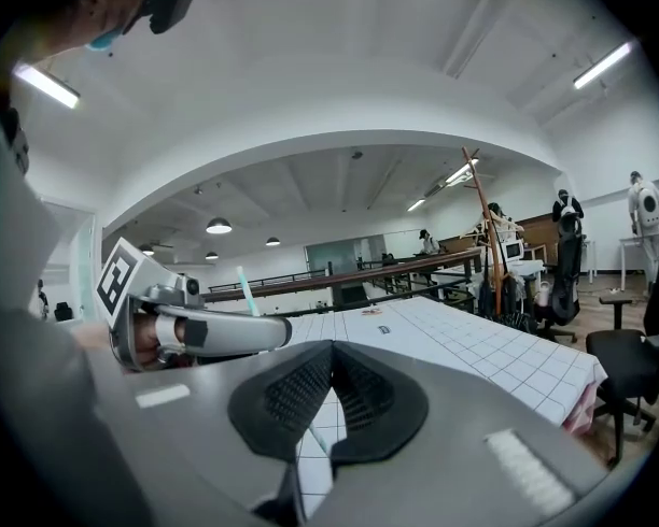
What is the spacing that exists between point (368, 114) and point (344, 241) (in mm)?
4443

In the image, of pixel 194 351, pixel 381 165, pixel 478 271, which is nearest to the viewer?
pixel 194 351

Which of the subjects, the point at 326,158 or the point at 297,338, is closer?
the point at 297,338

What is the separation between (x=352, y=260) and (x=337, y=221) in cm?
147.1

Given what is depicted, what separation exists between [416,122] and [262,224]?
5392mm

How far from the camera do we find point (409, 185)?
15.121 feet

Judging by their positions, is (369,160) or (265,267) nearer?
(369,160)

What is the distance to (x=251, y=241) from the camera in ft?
17.805

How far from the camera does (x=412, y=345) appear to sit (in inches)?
18.80

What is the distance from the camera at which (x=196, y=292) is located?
146mm

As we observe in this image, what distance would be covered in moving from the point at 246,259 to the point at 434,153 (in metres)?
6.407

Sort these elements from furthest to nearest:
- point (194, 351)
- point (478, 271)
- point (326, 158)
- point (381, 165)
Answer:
point (381, 165) → point (326, 158) → point (478, 271) → point (194, 351)

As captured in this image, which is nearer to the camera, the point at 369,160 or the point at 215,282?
the point at 369,160

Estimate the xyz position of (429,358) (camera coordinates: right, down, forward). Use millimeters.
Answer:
(285, 276, 385)

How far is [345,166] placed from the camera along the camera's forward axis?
3591 mm

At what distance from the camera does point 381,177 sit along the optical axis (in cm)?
417.2

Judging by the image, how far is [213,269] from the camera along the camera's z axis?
535.5 cm

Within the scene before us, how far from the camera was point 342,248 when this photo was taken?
551.3 cm

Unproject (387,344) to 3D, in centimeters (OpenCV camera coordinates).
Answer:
(20.4, 29.1, 52.6)

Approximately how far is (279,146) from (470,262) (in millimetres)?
1994

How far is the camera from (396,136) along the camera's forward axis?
1.174 metres

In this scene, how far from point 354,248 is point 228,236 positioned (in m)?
4.566

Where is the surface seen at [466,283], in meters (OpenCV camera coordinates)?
(1.213, 0.179, 1.175)
